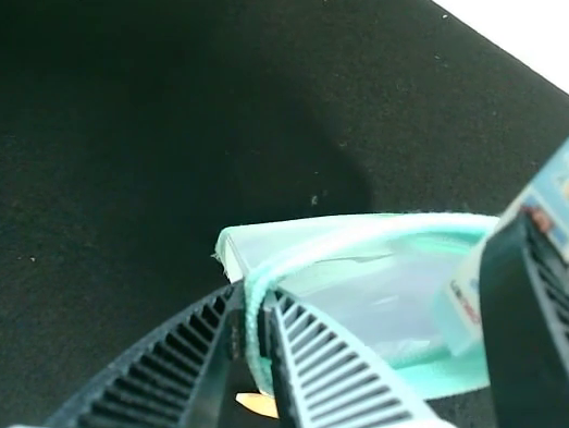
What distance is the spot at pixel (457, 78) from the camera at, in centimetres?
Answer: 33.9 centimetres
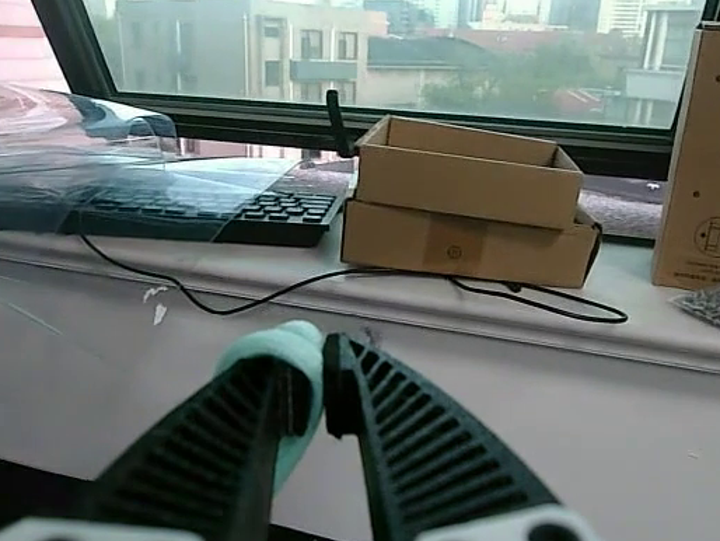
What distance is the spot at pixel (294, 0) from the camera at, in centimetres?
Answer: 74.3 centimetres
